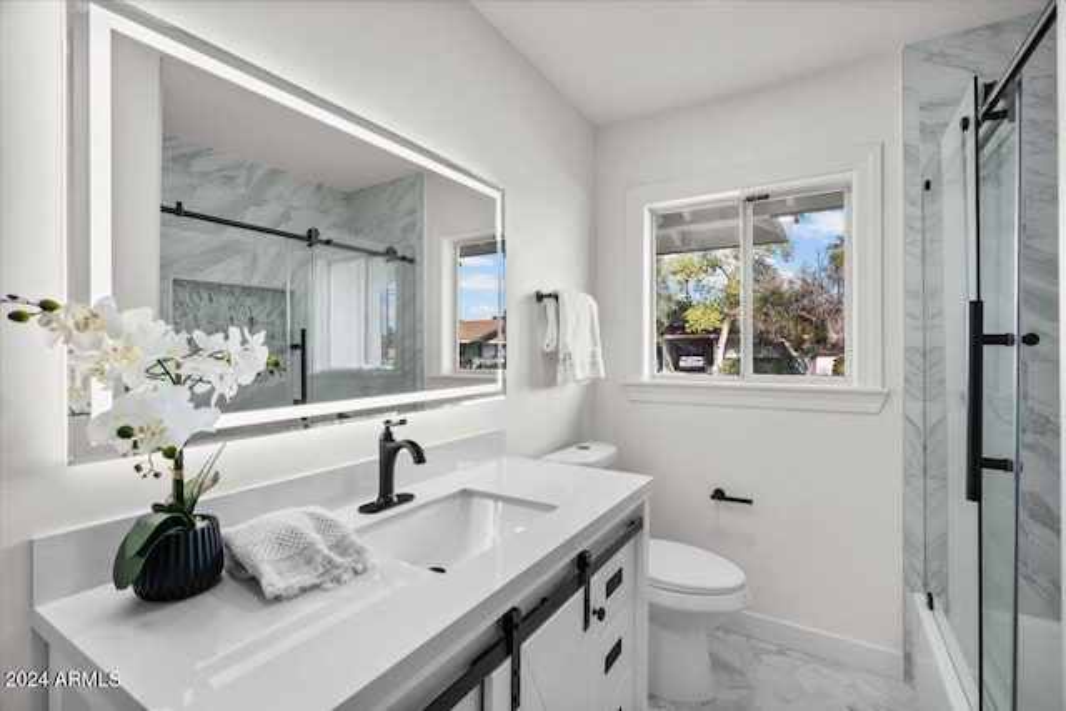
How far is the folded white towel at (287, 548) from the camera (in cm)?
83.1
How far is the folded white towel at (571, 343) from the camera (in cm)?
212.9
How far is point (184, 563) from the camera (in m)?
0.75
